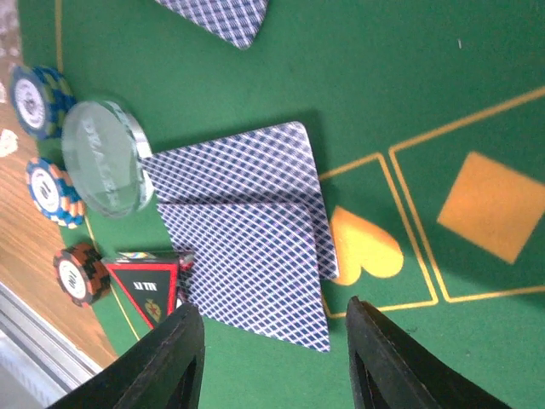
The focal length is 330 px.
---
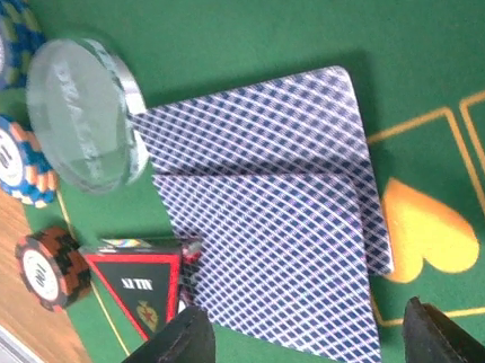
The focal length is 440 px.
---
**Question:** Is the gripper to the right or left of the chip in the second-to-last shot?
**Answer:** Right.

